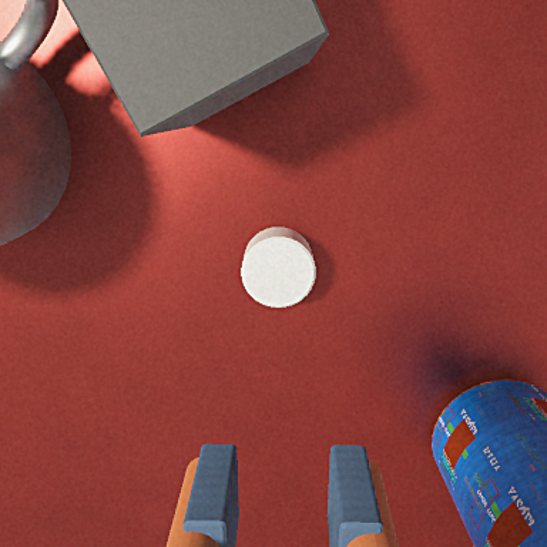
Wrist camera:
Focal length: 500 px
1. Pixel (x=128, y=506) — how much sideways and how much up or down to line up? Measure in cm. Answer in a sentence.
Lining up the fingers on pixel (x=128, y=506) means moving them 8.4 cm to the left and 14.2 cm down.
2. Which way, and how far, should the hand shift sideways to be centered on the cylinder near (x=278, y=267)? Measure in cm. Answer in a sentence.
The left-right offset of the cylinder near (x=278, y=267) with respect to the end effector is 0.3 cm to the left.
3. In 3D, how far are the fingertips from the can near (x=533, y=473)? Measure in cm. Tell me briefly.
The can near (x=533, y=473) sits 13.7 cm from the gripper's fingertips.
